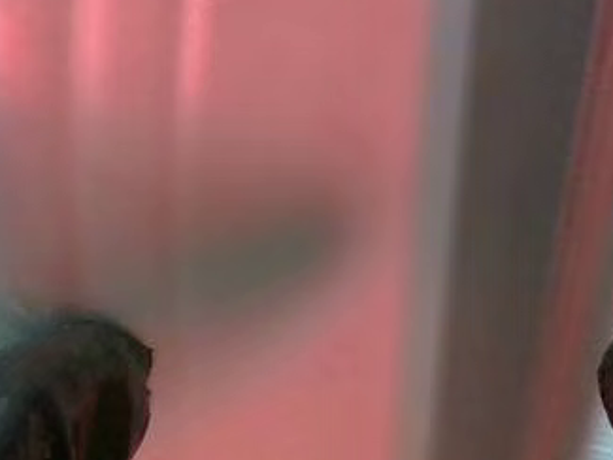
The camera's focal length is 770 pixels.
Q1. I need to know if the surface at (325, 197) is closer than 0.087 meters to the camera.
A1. Nope.

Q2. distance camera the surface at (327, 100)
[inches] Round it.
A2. 4 inches.

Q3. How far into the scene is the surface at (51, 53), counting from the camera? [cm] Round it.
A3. 10 centimeters.

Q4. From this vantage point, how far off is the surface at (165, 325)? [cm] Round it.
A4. 11 centimeters.

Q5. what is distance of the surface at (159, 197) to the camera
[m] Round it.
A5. 0.10 meters.

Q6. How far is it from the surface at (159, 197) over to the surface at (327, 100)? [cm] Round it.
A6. 3 centimeters.

